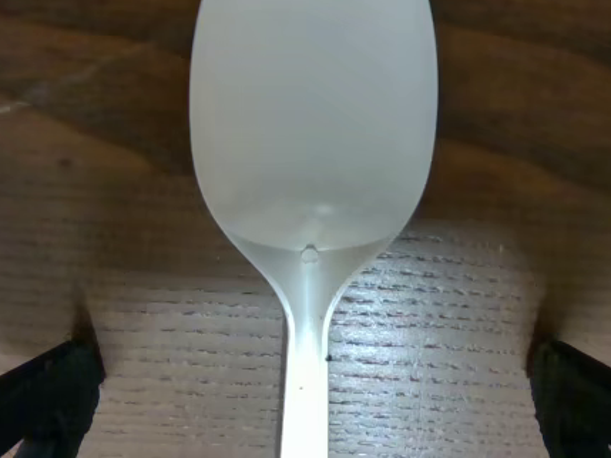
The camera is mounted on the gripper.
[request] How far away is the white spoon near (x=314, y=87) from the hand's fingertips?
A: 6 cm
B: 3 cm
[reply] A
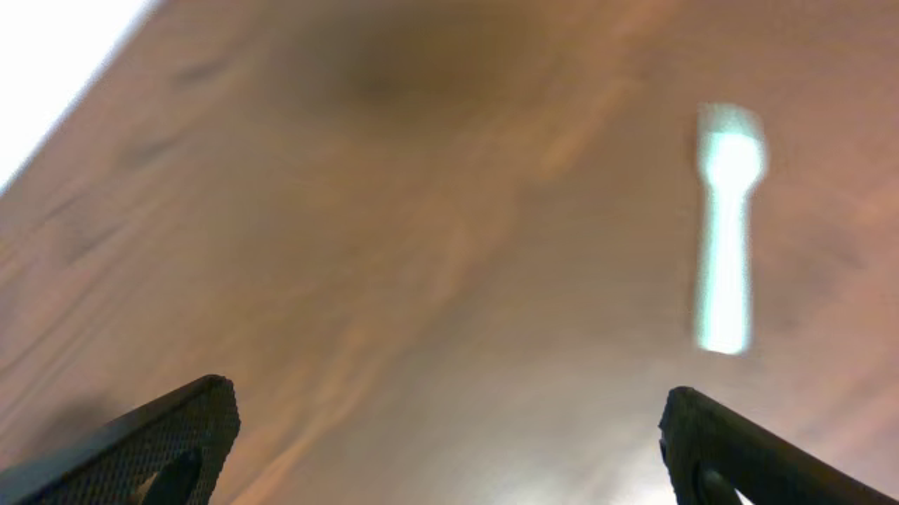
[request] How far away is the white spoon near (x=732, y=140) from the hand's fingertips?
A: 13 cm
B: 29 cm
[reply] B
